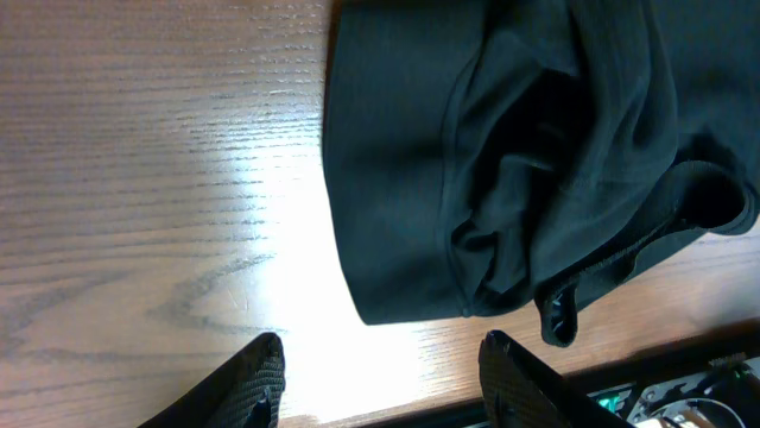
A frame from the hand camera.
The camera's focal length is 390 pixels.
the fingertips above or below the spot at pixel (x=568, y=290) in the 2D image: below
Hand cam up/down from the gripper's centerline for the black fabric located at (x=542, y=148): up
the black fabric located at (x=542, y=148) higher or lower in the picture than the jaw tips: higher
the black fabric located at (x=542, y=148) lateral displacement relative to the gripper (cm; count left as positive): -7.6
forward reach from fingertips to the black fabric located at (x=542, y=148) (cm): 10.7
